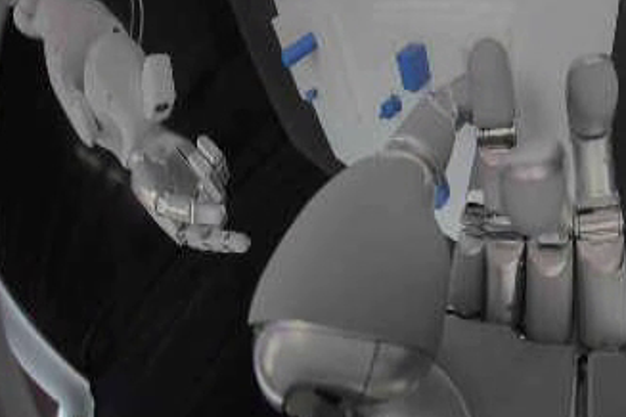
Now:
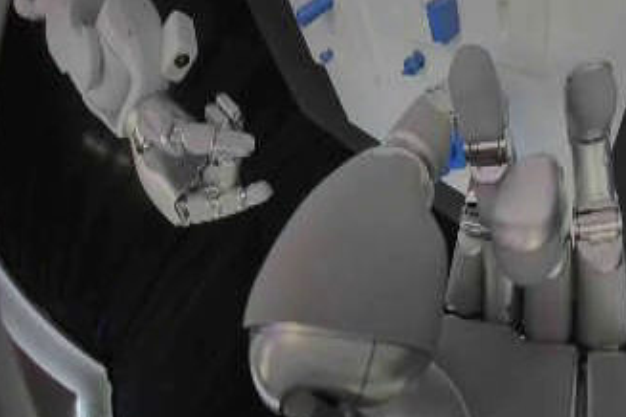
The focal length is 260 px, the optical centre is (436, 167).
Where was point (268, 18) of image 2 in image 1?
[260, 51]
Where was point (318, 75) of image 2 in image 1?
[305, 111]
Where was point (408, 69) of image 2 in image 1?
[385, 113]
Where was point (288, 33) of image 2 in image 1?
[277, 68]
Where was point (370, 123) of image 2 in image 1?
[353, 160]
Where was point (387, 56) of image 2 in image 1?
[367, 98]
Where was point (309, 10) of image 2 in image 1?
[295, 50]
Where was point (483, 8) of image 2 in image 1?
[450, 58]
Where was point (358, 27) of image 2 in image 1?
[340, 69]
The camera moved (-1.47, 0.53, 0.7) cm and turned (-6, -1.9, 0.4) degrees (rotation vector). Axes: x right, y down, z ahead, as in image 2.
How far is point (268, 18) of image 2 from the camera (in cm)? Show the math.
In image 1: (260, 51)
Lens distortion: too large to triangulate
Depth ≈ 43.3 cm
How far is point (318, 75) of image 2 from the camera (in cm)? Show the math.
In image 1: (305, 111)
Lens distortion: too large to triangulate
Depth ≈ 42.1 cm
